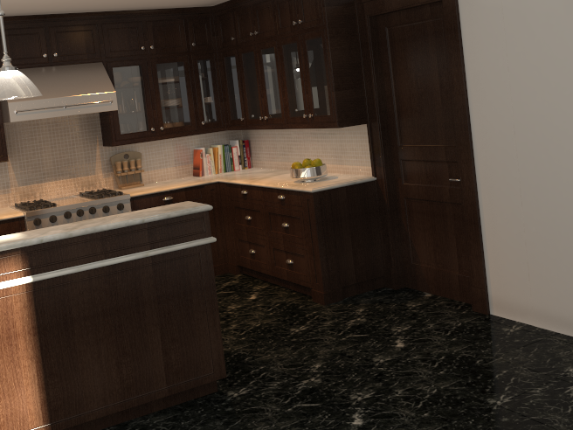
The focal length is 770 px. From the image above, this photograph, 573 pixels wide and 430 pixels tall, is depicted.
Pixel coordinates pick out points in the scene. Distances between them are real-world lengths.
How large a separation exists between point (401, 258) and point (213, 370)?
2269 mm

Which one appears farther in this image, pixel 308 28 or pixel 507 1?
pixel 308 28

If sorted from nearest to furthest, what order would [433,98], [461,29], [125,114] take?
1. [461,29]
2. [433,98]
3. [125,114]

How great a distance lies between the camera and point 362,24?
6.00 meters

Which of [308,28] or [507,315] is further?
[308,28]

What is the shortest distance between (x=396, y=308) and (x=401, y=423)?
6.17ft

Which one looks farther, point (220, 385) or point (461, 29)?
point (461, 29)

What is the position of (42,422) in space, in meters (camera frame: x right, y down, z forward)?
(-1.23, 1.04, 4.06)

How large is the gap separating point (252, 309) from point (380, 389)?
6.51 ft

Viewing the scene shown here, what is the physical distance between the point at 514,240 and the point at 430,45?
153cm

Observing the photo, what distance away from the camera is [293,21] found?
20.5 ft

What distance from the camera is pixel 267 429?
405 cm

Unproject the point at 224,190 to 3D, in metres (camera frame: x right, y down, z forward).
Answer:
(-0.59, -0.24, 7.34)

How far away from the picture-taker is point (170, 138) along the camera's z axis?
293 inches

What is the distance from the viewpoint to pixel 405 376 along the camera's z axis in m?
4.52

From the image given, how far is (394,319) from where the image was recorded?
554 cm

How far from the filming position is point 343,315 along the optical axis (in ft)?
19.0

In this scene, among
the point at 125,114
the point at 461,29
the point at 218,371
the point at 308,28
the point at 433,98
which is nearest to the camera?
the point at 218,371

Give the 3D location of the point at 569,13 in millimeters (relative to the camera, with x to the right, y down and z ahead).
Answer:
(1629, -1152, 4319)

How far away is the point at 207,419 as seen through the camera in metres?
4.25

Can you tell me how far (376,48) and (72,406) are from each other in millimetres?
3458

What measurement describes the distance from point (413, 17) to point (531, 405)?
115 inches

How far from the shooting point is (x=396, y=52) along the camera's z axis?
586 cm
